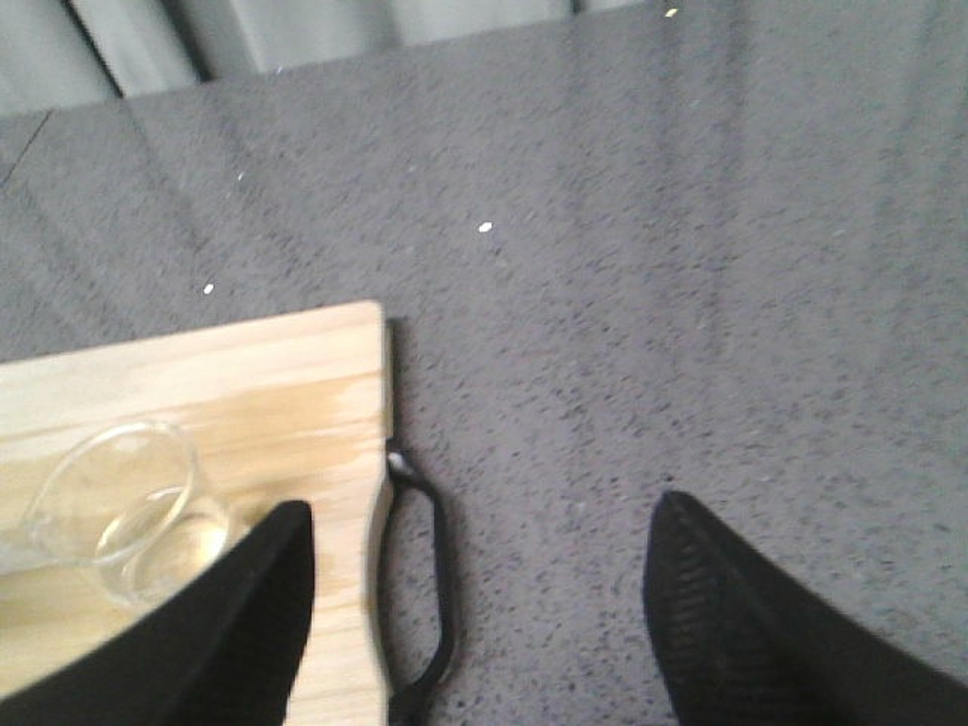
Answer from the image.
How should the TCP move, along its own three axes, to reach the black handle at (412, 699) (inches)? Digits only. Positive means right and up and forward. [-0.9, -4.2, 2.9]
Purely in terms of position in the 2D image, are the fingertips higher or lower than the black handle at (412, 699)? higher
